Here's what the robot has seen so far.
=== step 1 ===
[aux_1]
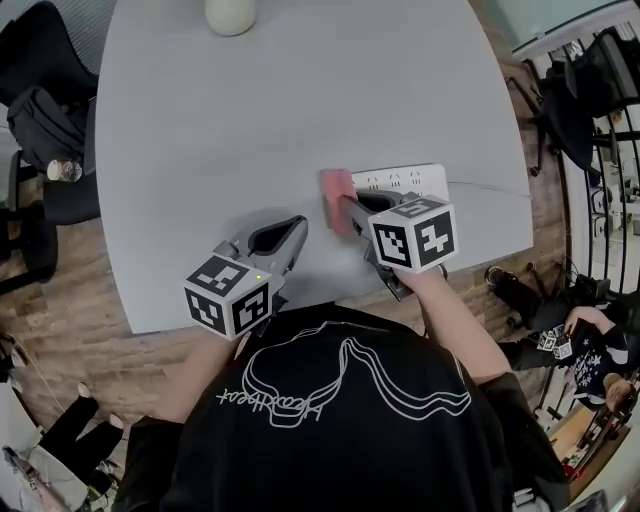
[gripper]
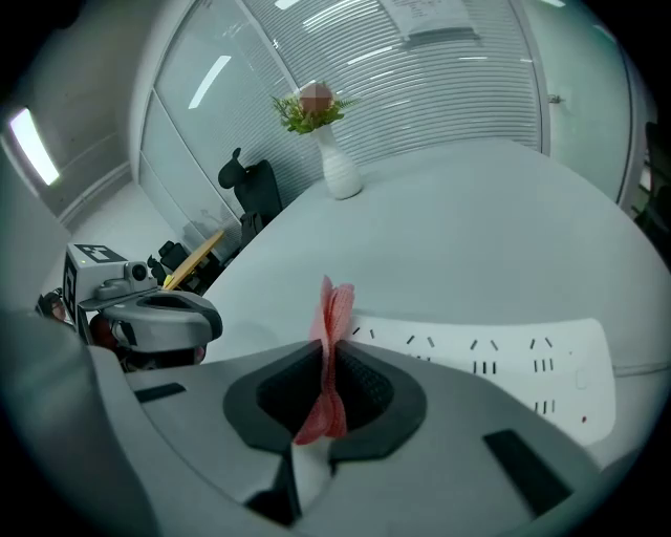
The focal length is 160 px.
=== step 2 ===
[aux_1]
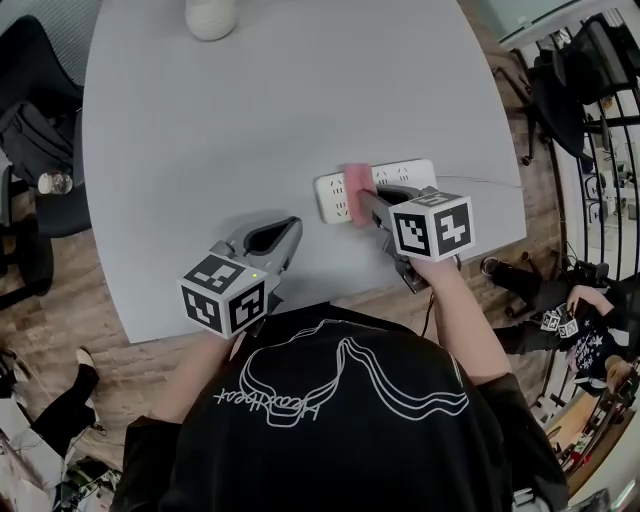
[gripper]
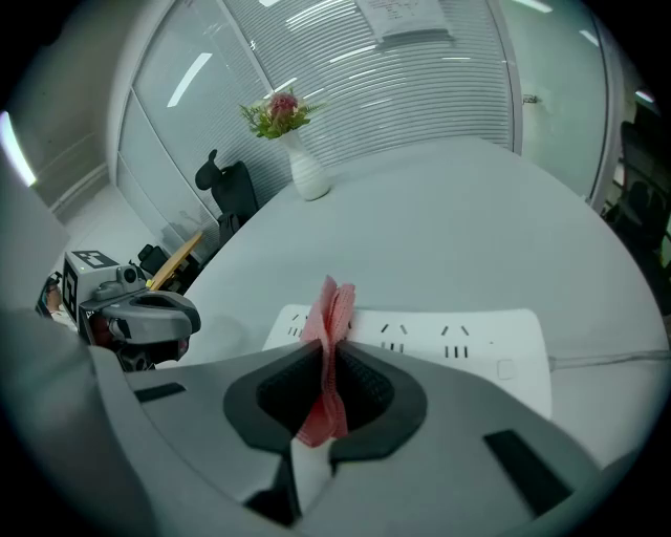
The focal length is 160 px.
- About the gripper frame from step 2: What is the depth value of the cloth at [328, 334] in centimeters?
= 9.8
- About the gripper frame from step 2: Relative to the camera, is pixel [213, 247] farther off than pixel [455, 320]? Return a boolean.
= true
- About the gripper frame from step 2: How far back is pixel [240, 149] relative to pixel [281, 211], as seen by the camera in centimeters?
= 31.1
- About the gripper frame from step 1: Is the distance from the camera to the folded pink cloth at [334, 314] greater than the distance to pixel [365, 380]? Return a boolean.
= true
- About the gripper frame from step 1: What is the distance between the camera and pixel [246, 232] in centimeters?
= 105.6
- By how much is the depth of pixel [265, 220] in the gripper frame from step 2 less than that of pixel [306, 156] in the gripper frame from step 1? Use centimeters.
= 29.7
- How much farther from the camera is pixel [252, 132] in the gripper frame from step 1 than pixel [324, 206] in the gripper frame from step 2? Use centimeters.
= 40.6
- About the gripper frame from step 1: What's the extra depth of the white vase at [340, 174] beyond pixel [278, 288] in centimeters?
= 13.2
